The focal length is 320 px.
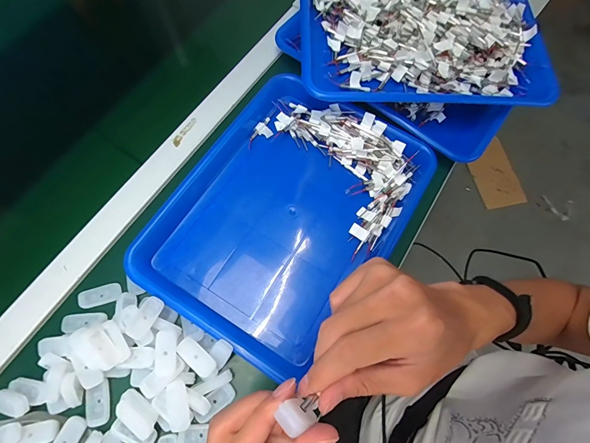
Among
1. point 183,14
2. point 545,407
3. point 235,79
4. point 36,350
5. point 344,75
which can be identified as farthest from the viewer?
point 183,14

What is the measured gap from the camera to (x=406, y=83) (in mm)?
416

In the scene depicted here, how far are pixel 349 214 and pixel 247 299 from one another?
0.156 metres

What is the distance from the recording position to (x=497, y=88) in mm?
409

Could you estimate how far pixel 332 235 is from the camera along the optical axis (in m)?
0.378

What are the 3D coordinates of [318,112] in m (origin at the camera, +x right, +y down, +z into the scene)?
(0.031, -0.145, 0.424)

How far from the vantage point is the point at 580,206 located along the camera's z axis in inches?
40.20

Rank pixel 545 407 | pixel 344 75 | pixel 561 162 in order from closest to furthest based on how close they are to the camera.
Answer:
pixel 545 407, pixel 344 75, pixel 561 162

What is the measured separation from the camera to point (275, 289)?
1.168 feet

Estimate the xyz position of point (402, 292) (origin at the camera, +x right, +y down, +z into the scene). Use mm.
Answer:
(67, 44, 199)

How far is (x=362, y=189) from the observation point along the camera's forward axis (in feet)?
1.293

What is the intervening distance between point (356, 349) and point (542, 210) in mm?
1140

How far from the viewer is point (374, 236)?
379mm

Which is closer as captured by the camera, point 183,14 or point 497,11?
point 497,11

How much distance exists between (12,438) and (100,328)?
0.397 ft

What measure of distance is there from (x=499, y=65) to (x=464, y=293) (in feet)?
1.059

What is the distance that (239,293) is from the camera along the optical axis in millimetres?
353

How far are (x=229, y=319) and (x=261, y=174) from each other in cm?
17.8

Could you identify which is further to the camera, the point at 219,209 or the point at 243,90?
the point at 243,90

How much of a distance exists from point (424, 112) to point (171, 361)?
0.432 m

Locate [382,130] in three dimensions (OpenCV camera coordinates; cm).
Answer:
(11.1, -11.6, 40.5)

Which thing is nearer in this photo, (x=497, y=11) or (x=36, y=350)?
(x=36, y=350)

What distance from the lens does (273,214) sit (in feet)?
1.274
